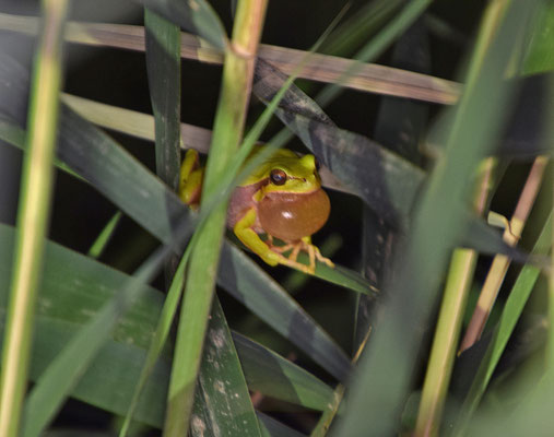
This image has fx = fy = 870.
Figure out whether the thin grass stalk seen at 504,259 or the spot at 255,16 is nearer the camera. the spot at 255,16
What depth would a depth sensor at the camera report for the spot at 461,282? approx. 0.15 metres
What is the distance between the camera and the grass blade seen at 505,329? approx. 0.16 metres
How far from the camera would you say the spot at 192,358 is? approx. 0.14 metres
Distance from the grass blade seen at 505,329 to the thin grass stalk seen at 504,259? approx. 0.02 metres
